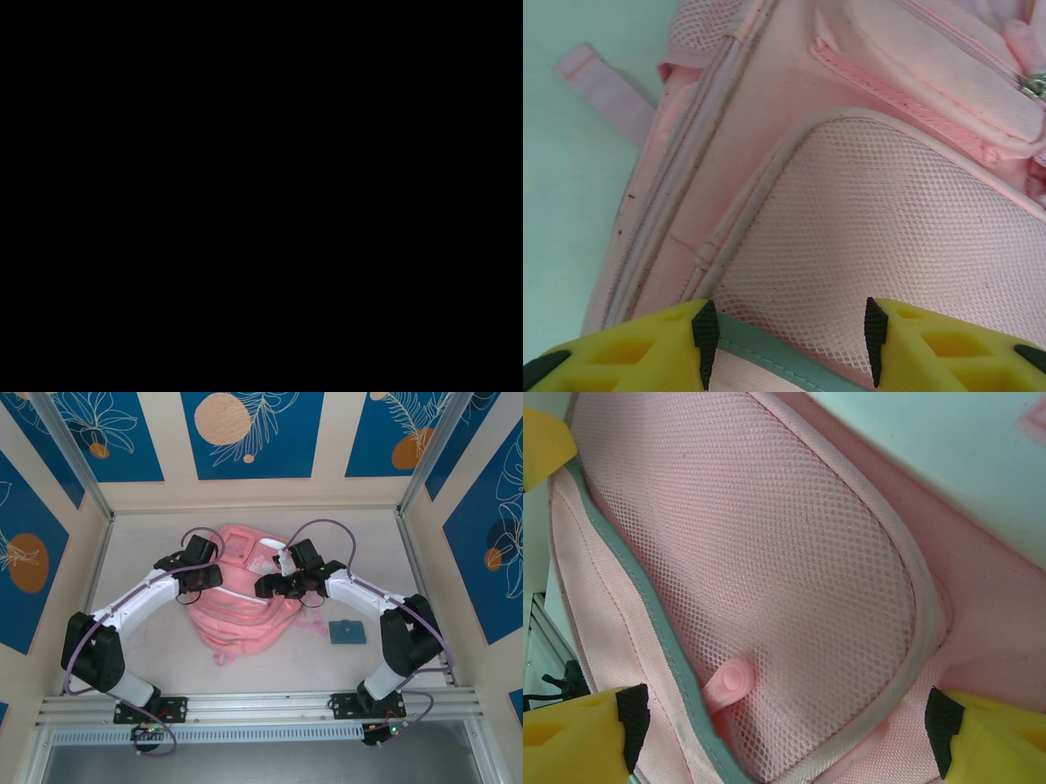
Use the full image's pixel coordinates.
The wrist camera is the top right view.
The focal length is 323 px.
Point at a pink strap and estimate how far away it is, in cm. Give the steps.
Pixel: (606, 90)
Opposite edges: (596, 109), (626, 77)
Size in the image = sqrt((626 - 596)**2 + (109 - 77)**2) = 44 px
True size ~ 2.7 cm
Distance from the camera = focal length * true size / size in the image = 323 * 2.7 / 44 = 19.8 cm
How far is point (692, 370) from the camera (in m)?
0.075
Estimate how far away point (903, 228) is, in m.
0.116
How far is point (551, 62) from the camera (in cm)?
19.9
